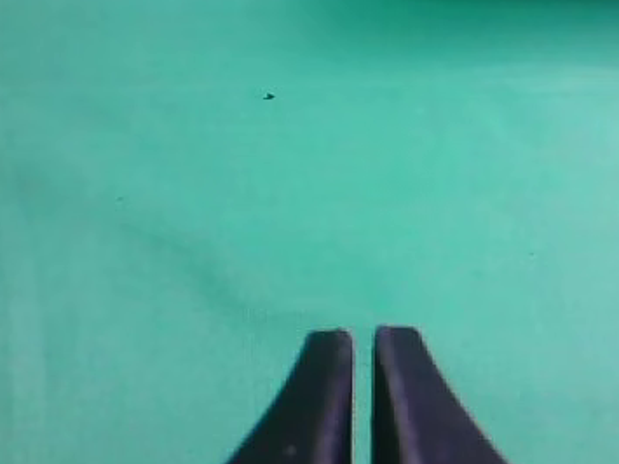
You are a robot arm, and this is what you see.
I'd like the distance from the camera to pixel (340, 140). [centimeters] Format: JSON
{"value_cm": 35.7}
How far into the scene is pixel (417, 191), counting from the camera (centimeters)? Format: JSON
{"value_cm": 33.2}
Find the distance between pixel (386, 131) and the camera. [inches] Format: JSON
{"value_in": 14.2}
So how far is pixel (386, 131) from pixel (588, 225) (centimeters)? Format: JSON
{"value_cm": 9.3}
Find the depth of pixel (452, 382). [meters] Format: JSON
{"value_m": 0.268}
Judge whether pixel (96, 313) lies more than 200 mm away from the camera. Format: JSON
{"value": true}
